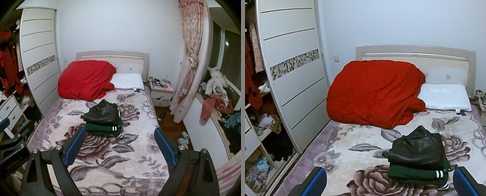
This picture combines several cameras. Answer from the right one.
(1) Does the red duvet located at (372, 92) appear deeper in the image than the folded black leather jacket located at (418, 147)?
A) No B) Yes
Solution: B
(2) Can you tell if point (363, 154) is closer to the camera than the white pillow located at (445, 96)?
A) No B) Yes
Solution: B
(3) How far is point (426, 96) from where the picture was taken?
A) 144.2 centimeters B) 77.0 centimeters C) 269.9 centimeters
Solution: A
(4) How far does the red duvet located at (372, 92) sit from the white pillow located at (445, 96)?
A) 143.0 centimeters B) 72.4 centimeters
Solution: B
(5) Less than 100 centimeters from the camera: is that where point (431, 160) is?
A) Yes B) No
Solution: A
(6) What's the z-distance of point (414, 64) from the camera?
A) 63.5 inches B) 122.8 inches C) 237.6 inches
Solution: A
